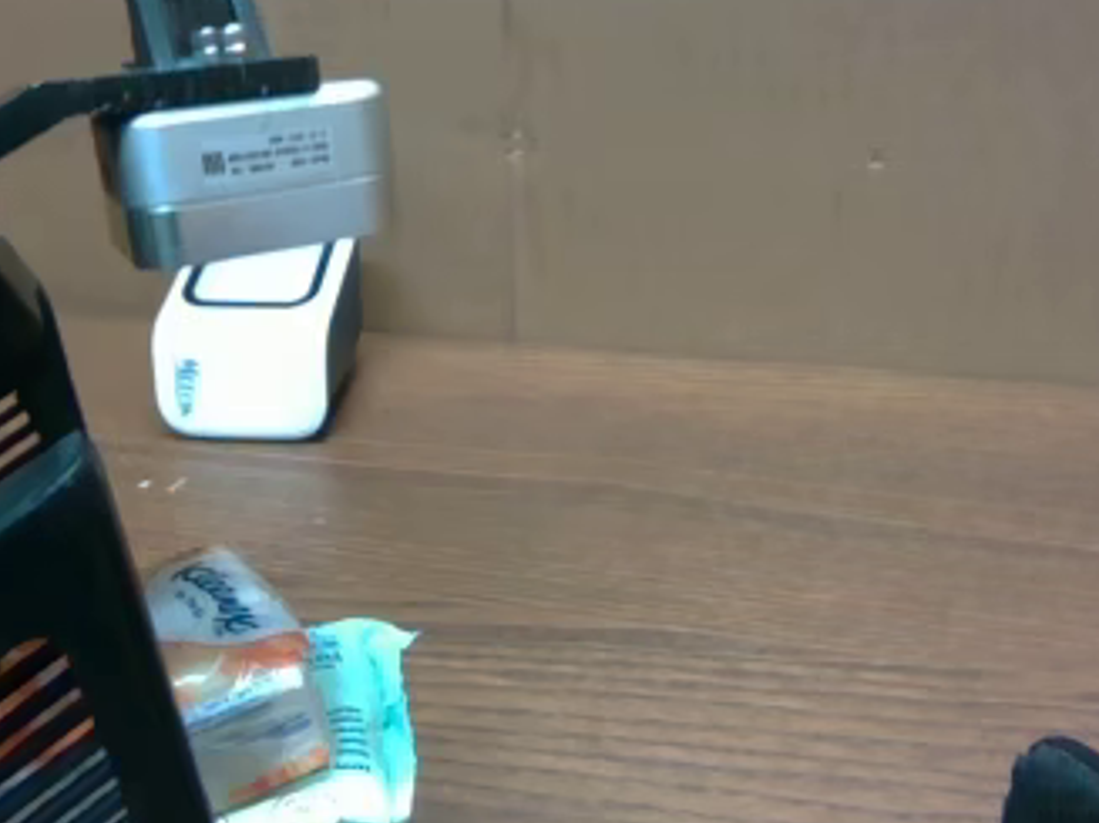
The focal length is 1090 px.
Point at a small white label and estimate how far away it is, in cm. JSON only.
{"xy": [277, 152], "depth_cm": 15.7}
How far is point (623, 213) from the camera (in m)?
0.609
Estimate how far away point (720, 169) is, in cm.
58.3
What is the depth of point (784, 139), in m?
0.568
